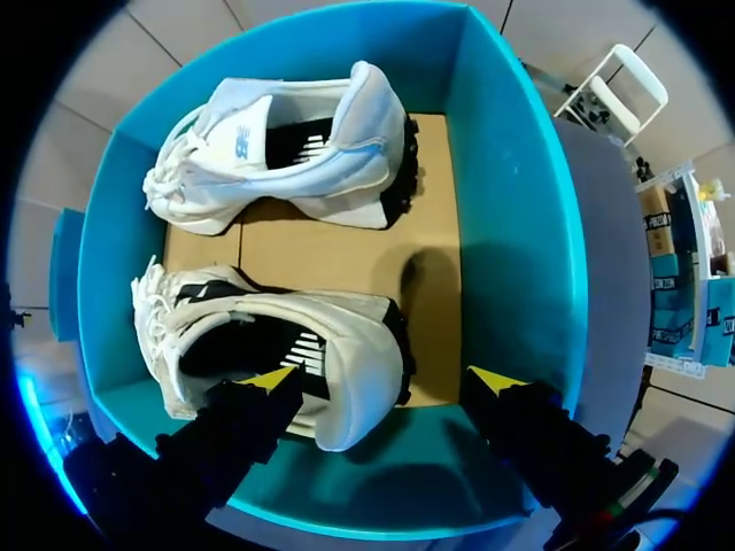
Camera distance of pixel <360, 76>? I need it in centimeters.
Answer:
That's 8.0 centimeters.
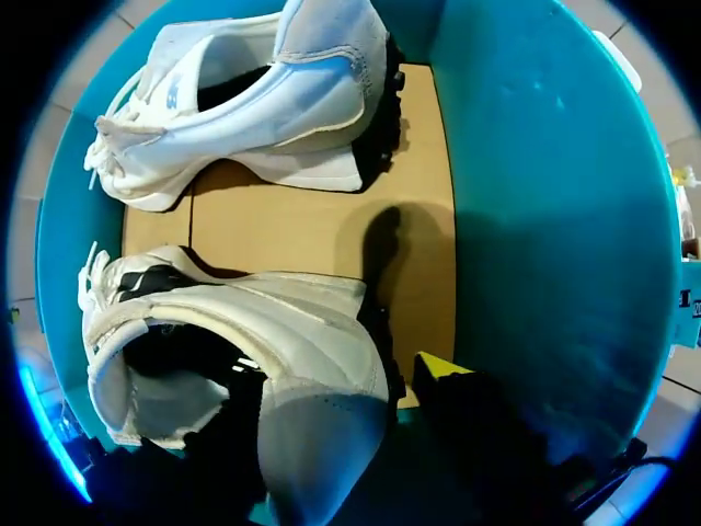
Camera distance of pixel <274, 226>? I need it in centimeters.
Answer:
That's 14.9 centimeters.
